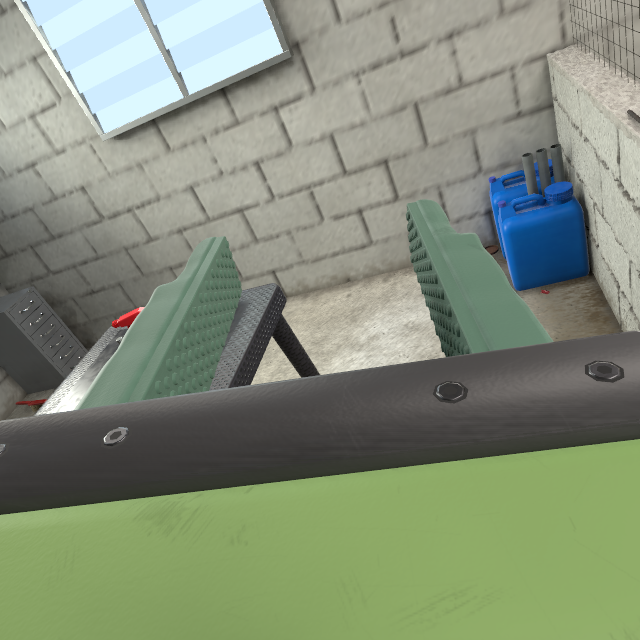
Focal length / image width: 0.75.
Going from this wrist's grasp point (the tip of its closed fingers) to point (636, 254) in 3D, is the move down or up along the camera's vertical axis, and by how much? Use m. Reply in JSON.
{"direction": "up", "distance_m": 0.161}

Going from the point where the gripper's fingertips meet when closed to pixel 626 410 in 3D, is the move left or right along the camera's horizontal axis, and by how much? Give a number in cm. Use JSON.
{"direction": "right", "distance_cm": 3.8}

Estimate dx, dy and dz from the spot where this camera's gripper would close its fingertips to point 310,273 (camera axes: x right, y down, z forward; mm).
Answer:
(-56, -247, 2675)

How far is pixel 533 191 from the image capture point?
2102 mm

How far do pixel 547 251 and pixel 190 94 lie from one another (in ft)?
5.811

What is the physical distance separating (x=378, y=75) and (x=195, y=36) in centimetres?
83.8

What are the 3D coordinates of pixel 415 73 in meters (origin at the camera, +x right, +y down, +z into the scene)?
(0.419, -1.082, 2.131)

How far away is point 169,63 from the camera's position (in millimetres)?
2231

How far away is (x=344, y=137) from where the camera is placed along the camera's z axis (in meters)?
2.349

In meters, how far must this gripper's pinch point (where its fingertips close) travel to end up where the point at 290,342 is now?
1.427

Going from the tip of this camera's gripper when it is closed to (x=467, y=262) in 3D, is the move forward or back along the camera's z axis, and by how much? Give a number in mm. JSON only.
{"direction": "back", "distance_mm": 60}

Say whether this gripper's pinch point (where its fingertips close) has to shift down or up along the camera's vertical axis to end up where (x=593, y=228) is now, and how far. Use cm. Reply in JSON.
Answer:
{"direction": "up", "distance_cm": 32.9}

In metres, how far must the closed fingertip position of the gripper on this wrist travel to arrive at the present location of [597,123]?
1.658

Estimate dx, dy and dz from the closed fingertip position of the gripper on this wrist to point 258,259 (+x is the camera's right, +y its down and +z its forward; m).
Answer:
(-0.362, -0.329, 2.674)

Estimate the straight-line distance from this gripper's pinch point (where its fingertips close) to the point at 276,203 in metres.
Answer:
2.522

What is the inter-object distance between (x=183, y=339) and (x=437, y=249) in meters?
0.073

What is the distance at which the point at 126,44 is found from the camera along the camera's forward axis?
2242mm

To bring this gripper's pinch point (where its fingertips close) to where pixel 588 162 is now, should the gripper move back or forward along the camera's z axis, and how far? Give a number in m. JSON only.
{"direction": "forward", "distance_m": 1.529}

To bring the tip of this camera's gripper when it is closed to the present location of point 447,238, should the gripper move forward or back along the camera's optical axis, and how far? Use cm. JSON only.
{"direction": "back", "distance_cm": 4.5}

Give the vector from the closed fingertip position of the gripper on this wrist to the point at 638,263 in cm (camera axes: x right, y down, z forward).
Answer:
(91.1, -13.5, 120.6)
